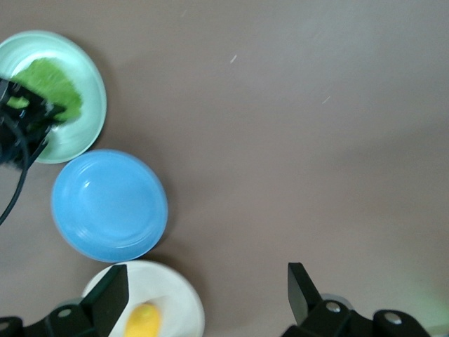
forward reach from the jaw tips to the lemon at column 142, row 320 (inches) = 10.7
finger-to-lettuce at column 49, row 81 gap (inches) = 16.6
the lemon at column 142, row 320 lateral side relative to the gripper = left
the mint plate at column 84, row 133 left-right offset from the gripper axis (inches; positive means right) = -8.5
end effector advance needed to reach the mint plate at column 84, row 133 (inches) = 11.4
